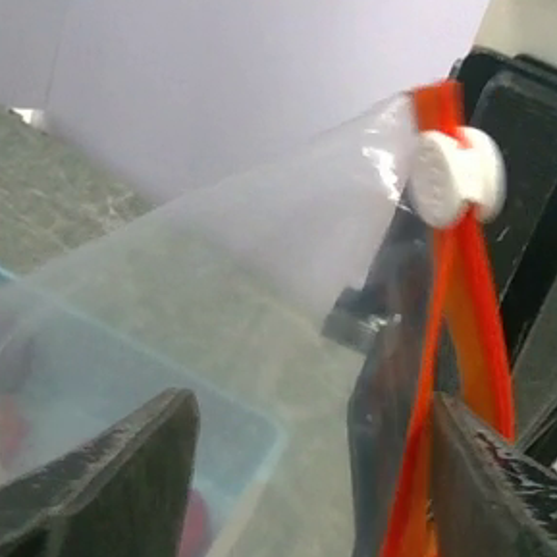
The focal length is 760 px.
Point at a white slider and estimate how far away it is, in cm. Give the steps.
Location: (453, 174)
Endpoints: (456, 139), (456, 220)
Size in the image = 220 − 139 = 81 px
Actual size ≈ 1.7 cm
Distance from the camera = focal length × actual size ÷ size in the image = 760 × 1.7 ÷ 81 = 16.0 cm
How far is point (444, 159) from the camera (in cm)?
15.3
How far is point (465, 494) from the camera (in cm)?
11.0
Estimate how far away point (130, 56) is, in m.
0.913
